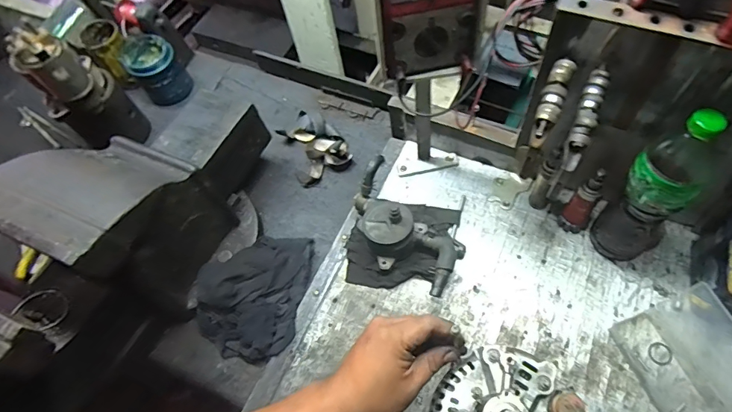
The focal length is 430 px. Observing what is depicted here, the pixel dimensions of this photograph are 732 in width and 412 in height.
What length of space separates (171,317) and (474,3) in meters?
0.601

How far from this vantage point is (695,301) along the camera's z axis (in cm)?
57.3

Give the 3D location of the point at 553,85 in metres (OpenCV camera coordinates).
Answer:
(0.215, -0.137, 0.483)

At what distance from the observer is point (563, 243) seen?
65.5cm

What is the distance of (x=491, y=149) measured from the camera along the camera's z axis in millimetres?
721

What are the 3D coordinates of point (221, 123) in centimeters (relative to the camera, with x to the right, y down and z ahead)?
(-22.3, -12.9, 71.0)

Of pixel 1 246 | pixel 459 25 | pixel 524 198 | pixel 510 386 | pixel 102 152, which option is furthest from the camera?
pixel 1 246

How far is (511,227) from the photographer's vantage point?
2.247 feet

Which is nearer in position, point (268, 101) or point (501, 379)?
point (501, 379)

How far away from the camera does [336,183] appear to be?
2.690 ft

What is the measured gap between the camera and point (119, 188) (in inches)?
21.76

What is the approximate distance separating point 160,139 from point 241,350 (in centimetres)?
34.8

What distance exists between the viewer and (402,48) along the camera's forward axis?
0.512m

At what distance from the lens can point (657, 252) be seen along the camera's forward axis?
2.060ft

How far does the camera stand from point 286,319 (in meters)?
0.656

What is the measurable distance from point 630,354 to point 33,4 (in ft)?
5.018

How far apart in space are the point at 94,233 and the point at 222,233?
0.246 m

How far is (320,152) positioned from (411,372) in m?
0.505

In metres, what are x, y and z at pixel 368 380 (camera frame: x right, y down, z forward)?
(0.004, 0.162, 0.393)

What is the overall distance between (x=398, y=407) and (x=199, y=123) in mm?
537

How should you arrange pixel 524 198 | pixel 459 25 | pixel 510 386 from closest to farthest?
1. pixel 510 386
2. pixel 459 25
3. pixel 524 198

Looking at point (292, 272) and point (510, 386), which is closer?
point (510, 386)

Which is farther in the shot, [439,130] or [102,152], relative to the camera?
[439,130]
